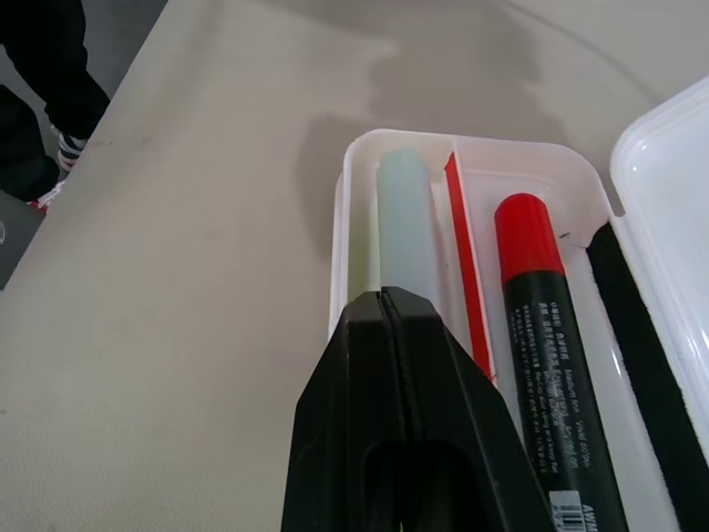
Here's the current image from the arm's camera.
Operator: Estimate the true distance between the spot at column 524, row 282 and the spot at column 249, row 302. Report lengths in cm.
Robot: about 8.1 centimetres
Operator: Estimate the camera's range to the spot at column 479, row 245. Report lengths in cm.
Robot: about 14.3 centimetres
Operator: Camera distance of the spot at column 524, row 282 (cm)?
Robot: about 12.4 centimetres
